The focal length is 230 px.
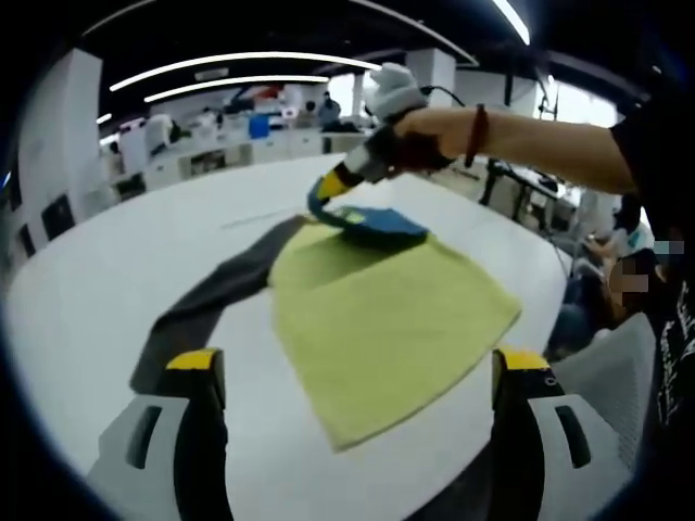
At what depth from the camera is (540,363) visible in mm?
71

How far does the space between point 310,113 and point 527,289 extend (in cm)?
480.9

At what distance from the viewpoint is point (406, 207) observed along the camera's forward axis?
1.945ft

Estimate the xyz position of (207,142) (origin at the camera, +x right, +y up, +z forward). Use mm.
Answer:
(-1433, 1081, 1698)

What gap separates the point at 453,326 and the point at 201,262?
41.3 centimetres

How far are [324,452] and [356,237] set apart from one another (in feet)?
1.173

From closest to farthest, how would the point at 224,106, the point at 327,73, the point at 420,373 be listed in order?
the point at 420,373 < the point at 224,106 < the point at 327,73

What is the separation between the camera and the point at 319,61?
4.395 metres

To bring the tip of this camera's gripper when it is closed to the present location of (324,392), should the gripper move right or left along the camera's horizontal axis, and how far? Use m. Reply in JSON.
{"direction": "left", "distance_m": 0.028}

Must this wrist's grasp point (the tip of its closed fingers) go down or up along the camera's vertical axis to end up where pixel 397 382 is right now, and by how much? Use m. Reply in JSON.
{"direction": "down", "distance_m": 0.079}

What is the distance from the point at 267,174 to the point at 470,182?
13.832 ft

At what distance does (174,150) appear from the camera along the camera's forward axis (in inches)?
72.86

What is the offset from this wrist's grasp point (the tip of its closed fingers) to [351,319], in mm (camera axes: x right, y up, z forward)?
(-4, -29, 150)

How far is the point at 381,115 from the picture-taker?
8.74 inches

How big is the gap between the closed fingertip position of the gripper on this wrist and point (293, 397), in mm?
121

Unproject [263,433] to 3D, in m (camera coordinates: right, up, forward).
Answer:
(-0.083, -0.161, 0.148)

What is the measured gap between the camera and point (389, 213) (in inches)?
20.91

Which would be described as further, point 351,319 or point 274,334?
point 351,319

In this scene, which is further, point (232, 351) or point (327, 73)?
point (327, 73)

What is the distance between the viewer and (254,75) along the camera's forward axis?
425.5 centimetres

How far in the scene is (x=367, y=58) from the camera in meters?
4.177

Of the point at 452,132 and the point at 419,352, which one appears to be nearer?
the point at 452,132

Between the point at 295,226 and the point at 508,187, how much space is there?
6.010 feet

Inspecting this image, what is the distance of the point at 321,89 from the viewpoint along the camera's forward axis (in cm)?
510.6

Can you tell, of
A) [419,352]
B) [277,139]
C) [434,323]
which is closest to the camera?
[419,352]

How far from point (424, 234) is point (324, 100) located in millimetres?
5136

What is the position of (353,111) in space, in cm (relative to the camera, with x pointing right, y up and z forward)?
(-7.5, 381.0, 529.4)
